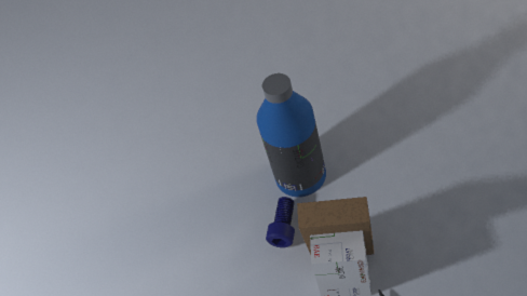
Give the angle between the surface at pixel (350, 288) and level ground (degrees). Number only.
90
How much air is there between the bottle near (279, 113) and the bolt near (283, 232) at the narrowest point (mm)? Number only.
15
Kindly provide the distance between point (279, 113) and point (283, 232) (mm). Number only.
137
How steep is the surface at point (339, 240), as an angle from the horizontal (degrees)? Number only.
0
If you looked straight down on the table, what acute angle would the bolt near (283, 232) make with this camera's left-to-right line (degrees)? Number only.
80
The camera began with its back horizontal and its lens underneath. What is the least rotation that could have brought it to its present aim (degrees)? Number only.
38
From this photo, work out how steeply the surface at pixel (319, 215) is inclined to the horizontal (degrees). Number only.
11
